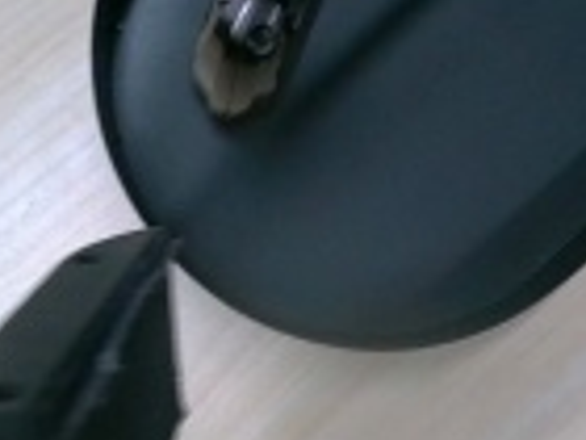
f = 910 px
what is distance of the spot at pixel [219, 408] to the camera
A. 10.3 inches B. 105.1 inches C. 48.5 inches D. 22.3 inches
A. 10.3 inches

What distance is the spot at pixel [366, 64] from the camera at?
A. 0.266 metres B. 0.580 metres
A. 0.266 metres

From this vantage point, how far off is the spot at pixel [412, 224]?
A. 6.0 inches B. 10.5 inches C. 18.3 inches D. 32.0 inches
B. 10.5 inches

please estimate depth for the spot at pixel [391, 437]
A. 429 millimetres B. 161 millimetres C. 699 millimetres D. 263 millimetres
D. 263 millimetres

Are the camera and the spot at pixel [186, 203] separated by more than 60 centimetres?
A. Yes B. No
B. No

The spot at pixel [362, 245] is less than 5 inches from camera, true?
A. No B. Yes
A. No

